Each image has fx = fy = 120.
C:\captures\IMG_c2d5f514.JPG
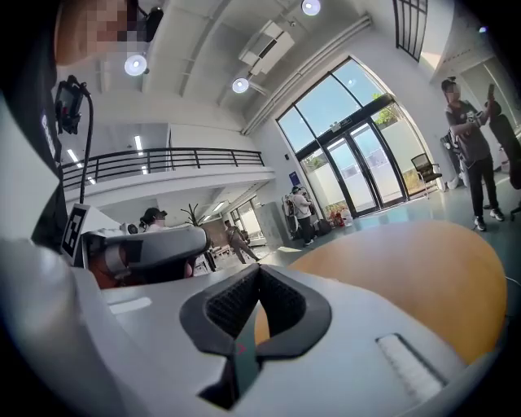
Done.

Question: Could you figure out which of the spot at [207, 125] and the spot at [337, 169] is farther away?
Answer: spot at [207, 125]

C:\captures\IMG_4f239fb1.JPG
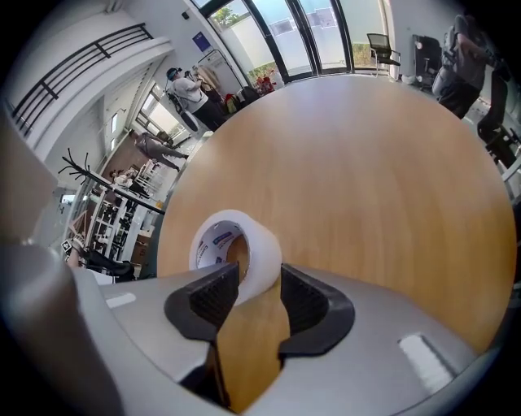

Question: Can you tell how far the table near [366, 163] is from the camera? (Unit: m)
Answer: 0.14

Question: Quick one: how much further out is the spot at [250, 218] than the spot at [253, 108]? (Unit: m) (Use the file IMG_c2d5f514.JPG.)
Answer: 2.12

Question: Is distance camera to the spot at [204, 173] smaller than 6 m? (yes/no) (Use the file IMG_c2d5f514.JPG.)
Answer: yes

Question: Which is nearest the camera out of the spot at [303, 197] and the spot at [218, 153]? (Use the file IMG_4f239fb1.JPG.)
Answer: spot at [303, 197]

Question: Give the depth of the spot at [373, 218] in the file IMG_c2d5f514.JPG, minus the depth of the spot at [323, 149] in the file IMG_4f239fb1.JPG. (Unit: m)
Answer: 2.15

